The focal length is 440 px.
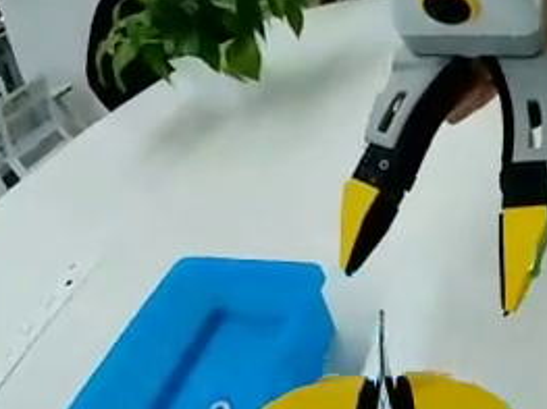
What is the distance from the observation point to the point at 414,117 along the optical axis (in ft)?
0.734

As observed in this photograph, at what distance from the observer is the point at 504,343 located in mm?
225

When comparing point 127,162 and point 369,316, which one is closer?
point 369,316

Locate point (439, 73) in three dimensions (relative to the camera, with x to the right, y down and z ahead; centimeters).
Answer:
(8.8, -7.1, 21.6)

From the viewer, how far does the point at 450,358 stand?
0.769 ft

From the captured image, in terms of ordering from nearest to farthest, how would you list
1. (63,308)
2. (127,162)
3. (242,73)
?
1. (63,308)
2. (242,73)
3. (127,162)

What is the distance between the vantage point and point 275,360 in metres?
0.224

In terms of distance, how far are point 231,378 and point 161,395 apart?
0.179 feet

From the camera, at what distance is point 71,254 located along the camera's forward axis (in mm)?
528

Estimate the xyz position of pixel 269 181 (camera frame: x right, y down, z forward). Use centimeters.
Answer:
(-0.5, -2.6, 50.5)

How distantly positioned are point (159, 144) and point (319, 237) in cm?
48.3

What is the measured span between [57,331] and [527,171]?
433 mm

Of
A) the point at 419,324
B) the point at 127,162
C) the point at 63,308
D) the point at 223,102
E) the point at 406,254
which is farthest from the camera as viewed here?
the point at 223,102

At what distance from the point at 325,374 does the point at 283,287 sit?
0.064m

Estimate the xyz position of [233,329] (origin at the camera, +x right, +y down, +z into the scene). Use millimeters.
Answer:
(-32, 92, 320)

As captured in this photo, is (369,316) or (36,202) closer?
(369,316)

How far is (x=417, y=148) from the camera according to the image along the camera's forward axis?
0.229 meters

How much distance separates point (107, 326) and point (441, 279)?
0.296 meters

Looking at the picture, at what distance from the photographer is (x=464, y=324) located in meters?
0.250

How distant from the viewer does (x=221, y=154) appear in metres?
0.631

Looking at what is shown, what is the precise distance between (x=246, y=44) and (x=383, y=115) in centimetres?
48.9

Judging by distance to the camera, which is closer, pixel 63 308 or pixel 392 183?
pixel 392 183

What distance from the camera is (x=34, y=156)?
2.538 meters
